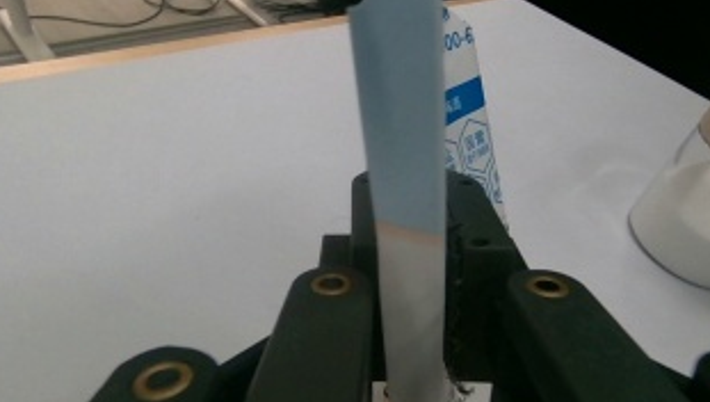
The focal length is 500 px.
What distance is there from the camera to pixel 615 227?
31.8cm

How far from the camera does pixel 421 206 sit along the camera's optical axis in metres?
0.072

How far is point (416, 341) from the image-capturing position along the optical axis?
79mm

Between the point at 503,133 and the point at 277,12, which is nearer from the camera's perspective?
the point at 503,133

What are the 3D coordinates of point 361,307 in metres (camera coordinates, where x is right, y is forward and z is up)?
(0.001, 0.071, -0.015)

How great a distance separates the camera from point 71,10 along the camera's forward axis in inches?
68.19

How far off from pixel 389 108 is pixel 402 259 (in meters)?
0.023

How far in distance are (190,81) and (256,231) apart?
0.147 metres

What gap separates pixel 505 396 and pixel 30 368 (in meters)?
0.184

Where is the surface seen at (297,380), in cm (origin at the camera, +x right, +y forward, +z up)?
(-0.7, 5.7, -2.1)

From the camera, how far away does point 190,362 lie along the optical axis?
61 millimetres

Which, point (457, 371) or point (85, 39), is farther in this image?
point (85, 39)

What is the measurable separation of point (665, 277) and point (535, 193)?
0.308 feet

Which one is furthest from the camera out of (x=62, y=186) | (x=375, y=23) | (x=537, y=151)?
(x=537, y=151)

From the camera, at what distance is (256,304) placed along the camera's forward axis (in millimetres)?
223

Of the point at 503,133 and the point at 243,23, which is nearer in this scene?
the point at 503,133

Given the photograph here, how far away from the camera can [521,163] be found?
0.352 meters

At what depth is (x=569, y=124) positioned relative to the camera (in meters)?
0.409

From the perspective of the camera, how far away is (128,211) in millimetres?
251

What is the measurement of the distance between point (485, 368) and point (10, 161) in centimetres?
26.9

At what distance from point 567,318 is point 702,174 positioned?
259 millimetres

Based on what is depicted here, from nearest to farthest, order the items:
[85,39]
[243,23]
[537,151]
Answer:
[537,151], [85,39], [243,23]

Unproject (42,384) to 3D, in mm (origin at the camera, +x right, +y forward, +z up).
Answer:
(-113, 181, -67)
